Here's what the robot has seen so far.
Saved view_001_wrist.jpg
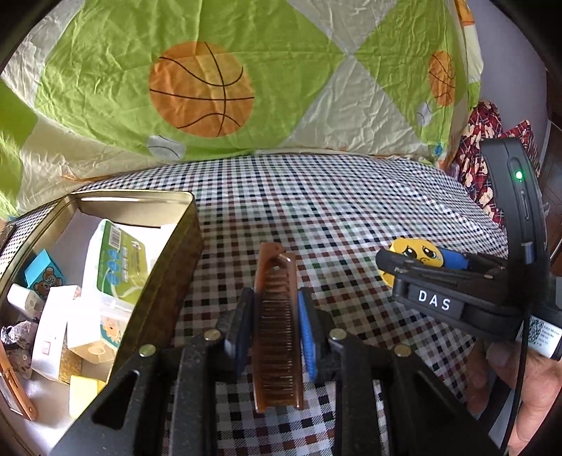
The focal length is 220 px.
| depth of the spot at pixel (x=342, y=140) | 36.7 cm. |
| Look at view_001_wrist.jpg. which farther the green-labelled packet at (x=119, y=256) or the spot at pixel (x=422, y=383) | The green-labelled packet at (x=119, y=256). |
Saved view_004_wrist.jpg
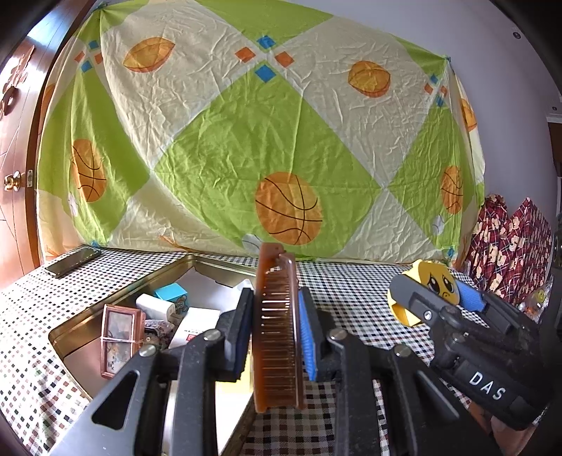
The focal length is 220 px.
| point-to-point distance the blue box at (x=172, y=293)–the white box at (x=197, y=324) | 6.9 cm. |
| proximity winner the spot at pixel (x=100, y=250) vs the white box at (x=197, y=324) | The white box at (x=197, y=324). |
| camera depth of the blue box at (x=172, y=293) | 25.4 cm. |
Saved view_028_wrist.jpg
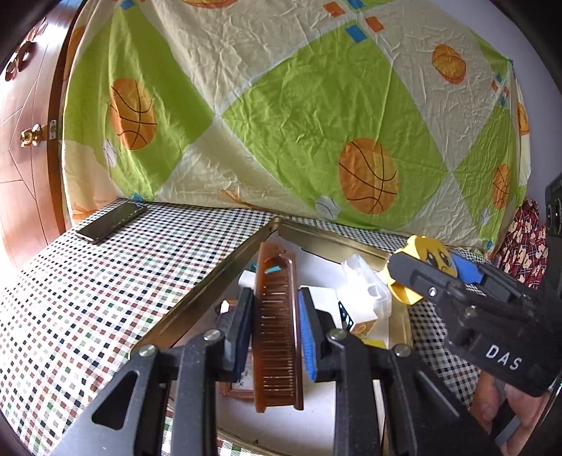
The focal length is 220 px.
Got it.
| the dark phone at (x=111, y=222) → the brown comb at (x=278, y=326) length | 37.8 cm. |
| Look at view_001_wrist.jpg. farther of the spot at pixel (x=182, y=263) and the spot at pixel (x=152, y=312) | The spot at pixel (x=182, y=263). |
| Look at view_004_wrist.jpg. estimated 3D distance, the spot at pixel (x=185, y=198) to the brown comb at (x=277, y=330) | 40.9 cm. |
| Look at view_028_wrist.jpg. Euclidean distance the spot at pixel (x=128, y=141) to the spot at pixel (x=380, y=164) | 52.0 cm. |
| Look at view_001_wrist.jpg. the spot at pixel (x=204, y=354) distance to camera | 6.5 cm. |
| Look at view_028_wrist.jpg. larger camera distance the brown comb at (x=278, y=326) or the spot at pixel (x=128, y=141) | The spot at pixel (x=128, y=141). |
